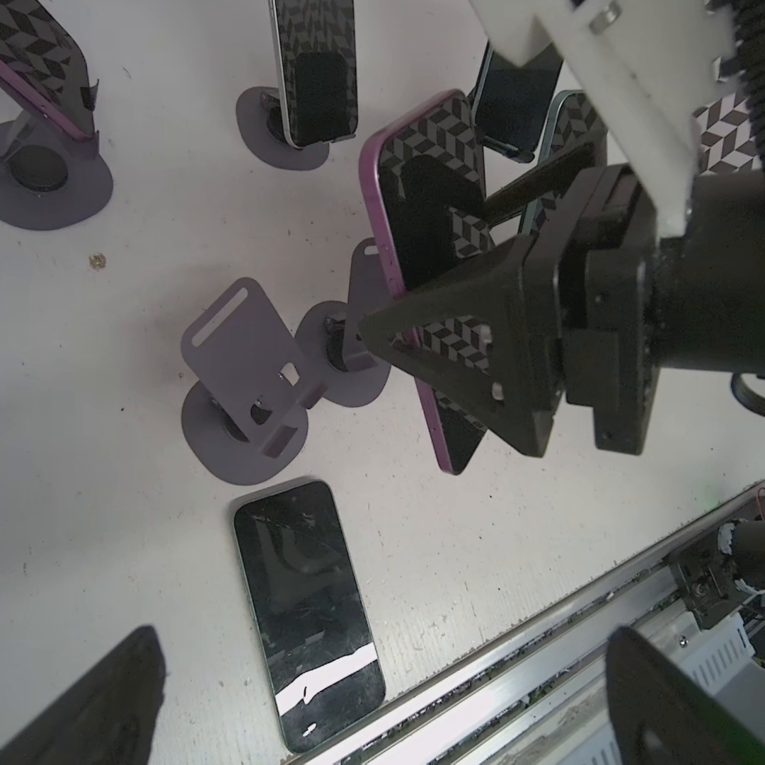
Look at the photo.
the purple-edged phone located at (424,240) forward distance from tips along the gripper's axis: 120 millimeters.
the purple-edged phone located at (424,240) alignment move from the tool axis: Right by 23 millimeters and up by 48 millimeters.
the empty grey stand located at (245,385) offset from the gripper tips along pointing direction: 174 millimeters.
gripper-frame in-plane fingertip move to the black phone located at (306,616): Left by 39 millimeters and down by 190 millimeters.
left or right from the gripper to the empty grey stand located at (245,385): Left.
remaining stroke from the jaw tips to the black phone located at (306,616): 150 millimeters.
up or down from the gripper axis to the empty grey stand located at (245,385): Down.
